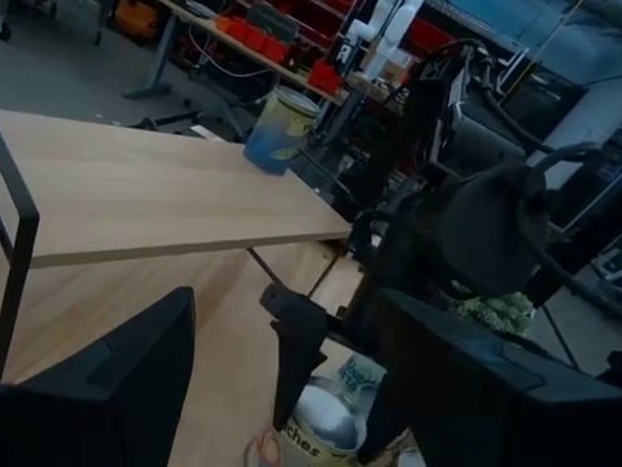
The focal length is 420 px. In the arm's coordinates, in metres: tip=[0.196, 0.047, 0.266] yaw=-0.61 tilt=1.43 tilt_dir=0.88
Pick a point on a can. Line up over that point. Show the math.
Can: pixel (319, 441)
Going straight down, the gripper lands: below the picture
Error right in the picture ≈ 0.154 m
Error up in the picture ≈ 0.137 m
Picture right, in the arm's axes = (cos(yaw), sin(yaw)) = (cos(-0.61), sin(-0.61)) = (0.820, -0.573)
Picture up, in the arm's axes = (-sin(yaw), cos(yaw)) = (0.573, 0.820)
Move = error right × picture right + error up × picture up = 0.154 × (0.820, -0.573) + 0.137 × (0.573, 0.820) = (0.205, 0.024) m
Goal = tip + move = (0.196, 0.047) + (0.205, 0.024) = (0.401, 0.071) m
Length of the move = √(0.205² + 0.024²) = 0.206 m
Already lined up (within 0.02 m)? 0.206 ≥ 0.02, so no
